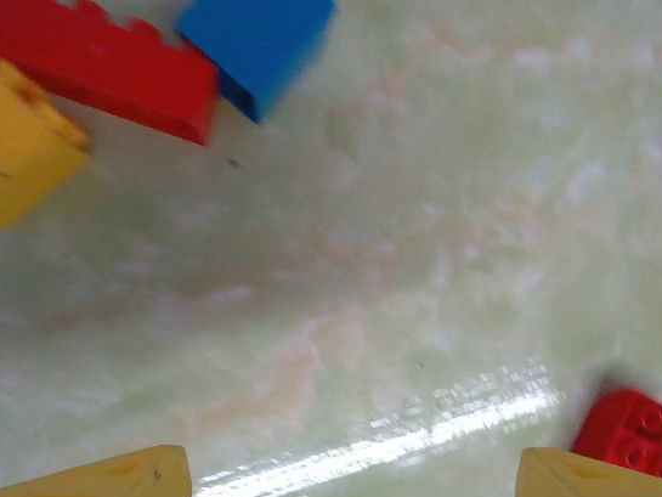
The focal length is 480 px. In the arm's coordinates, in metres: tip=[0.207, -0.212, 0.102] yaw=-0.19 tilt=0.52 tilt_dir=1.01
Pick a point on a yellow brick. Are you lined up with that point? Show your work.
Yellow brick: at (20, 148)
Where the gripper would land: (306, 361)
Offset right in the picture ≈ -0.084 m
Offset up in the picture ≈ 0.068 m
Picture right, in the arm's axes = (cos(yaw), sin(yaw)) = (cos(-0.19), sin(-0.19)) = (0.982, -0.189)
Picture up, in the arm's axes = (-sin(yaw), cos(yaw)) = (0.189, 0.982)
Move = offset right × picture right + offset up × picture up = -0.084 × (0.982, -0.189) + 0.068 × (0.189, 0.982) = (-0.070, 0.083) m
Goal = tip + move = (0.207, -0.212) + (-0.070, 0.083) = (0.137, -0.129) m
Length of the move = √((-0.070)² + 0.083²) = 0.109 m
Lined up (within 0.02 m)? 0.109 ≥ 0.02, so no
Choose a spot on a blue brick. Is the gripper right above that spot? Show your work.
Blue brick: at (259, 41)
Where the gripper would land: (306, 361)
Offset right in the picture ≈ -0.019 m
Offset up in the picture ≈ 0.103 m
Picture right, in the arm's axes = (cos(yaw), sin(yaw)) = (cos(-0.19), sin(-0.19)) = (0.982, -0.189)
Picture up, in the arm's axes = (-sin(yaw), cos(yaw)) = (0.189, 0.982)
Move = offset right × picture right + offset up × picture up = -0.019 × (0.982, -0.189) + 0.103 × (0.189, 0.982) = (0.001, 0.105) m
Goal = tip + move = (0.207, -0.212) + (0.001, 0.105) = (0.208, -0.107) m
Length of the move = √(0.001² + 0.105²) = 0.105 m
Lined up (within 0.02 m)? 0.105 ≥ 0.02, so no
